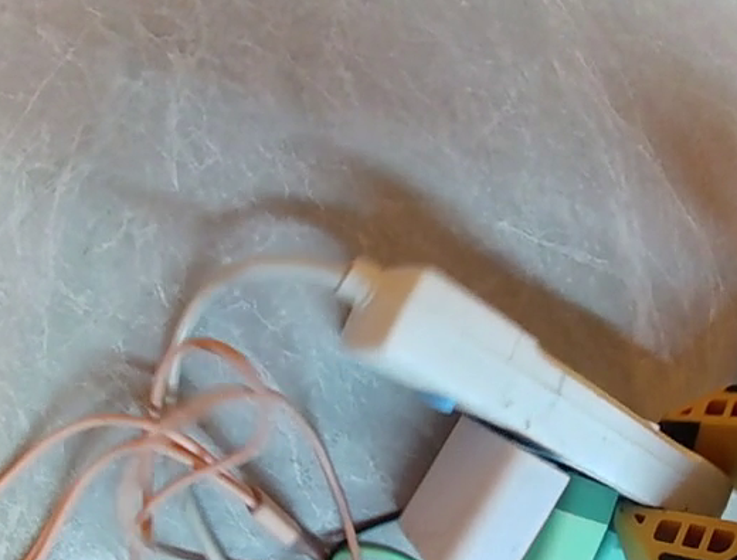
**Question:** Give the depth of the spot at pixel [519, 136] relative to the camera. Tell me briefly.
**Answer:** 24.3 centimetres or so.

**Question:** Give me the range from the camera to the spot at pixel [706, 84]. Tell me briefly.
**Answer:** About 27.7 centimetres.

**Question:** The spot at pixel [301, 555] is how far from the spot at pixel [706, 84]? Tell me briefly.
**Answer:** My estimate is 31.0 centimetres.

